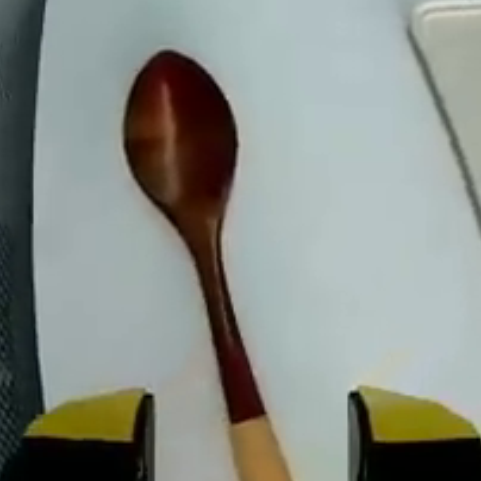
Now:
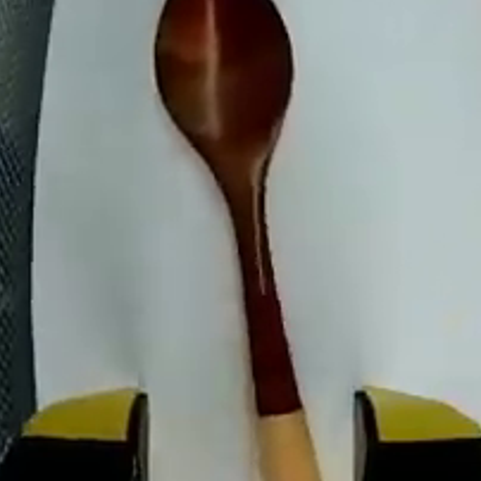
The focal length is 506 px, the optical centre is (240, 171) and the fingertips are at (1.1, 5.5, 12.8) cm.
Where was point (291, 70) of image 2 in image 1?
[236, 138]
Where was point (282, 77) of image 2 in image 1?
[228, 144]
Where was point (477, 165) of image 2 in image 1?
[403, 208]
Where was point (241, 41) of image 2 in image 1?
[192, 117]
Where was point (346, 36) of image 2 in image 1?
[282, 105]
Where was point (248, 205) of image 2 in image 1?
[208, 255]
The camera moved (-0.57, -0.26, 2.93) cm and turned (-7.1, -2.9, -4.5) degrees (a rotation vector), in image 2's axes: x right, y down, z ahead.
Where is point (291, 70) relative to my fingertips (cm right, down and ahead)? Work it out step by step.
Same point in image 1: (236, 138)
Lens distortion: small
Without the rotation = (236, 138) rotated by (7.1, 2.9, 4.5) degrees = (267, 75)
Disparity in x = 267 - 291 = -24 px
Pixels from centre = 267 - 240 = 27 px
Depth = (focal length * move right - pixels from centre * move ahead) / disparity = (506 * (-0.57) - 27 * 2.93) / (-24) = (-288.42 - 79.11) / (-24) = -367.53 / (-24) = 15.3 cm
Right of the camera = (x - centre x) * depth / focal length = (291 - 240) * 15.3 / 506 = 1.5 cm
Down from the camera = (y - centre y) * depth / focal length = (70 - 171) * 15.3 / 506 = -3.1 cm
From the fingertips = (right, down, depth) - fingertips = (1.5, -3.1, 15.3) - (1.1, 5.5, 12.8) = (0.4, -8.6, 2.5) cm
Between the fingers? no
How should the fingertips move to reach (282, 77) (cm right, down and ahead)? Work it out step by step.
Same point in image 1: (228, 144)
Lens distortion: small
Without the rotation = (228, 144) rotated by (7.1, 2.9, 4.5) degrees = (258, 81)
Disparity in x = 258 - 282 = -24 px
Pixels from centre = 258 - 240 = 18 px
Depth = (focal length * move right - pixels from centre * move ahead) / disparity = (506 * (-0.57) - 18 * 2.93) / (-24) = (-288.42 - 52.74) / (-24) = -341.16 / (-24) = 14.2 cm
Right of the camera = (x - centre x) * depth / focal length = (282 - 240) * 14.2 / 506 = 1.2 cm
Down from the camera = (y - centre y) * depth / focal length = (77 - 171) * 14.2 / 506 = -2.6 cm
From the fingertips = (right, down, depth) - fingertips = (1.2, -2.6, 14.2) - (1.1, 5.5, 12.8) = (0.1, -8.1, 1.4) cm
Between the fingers? no
